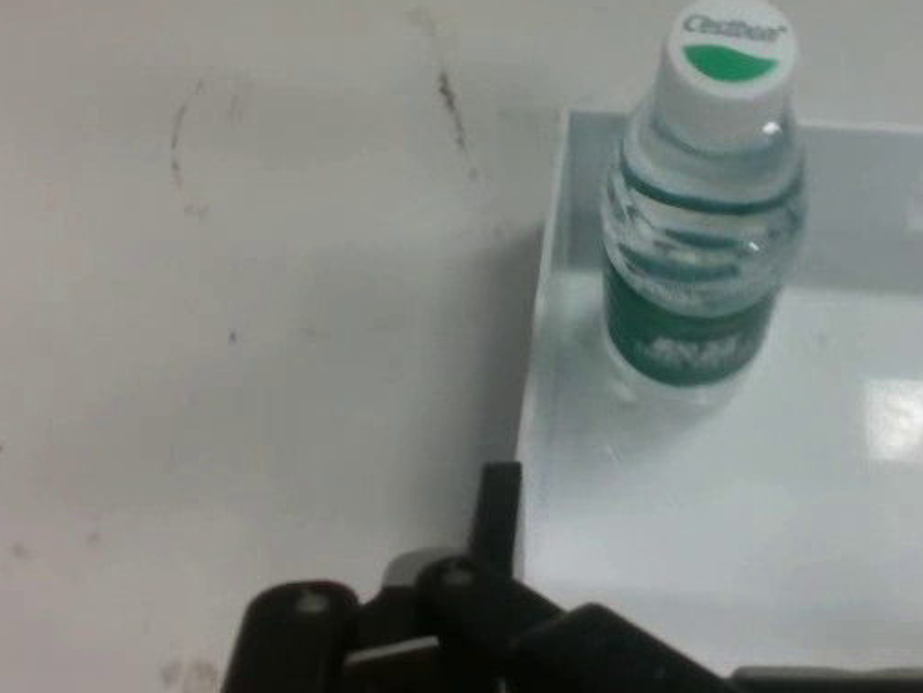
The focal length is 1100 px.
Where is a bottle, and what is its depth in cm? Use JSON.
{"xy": [706, 179], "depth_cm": 30.1}
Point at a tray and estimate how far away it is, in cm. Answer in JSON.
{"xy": [810, 522], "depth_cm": 39.6}
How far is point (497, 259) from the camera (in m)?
0.442
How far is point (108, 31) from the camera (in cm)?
49.1
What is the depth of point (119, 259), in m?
0.446
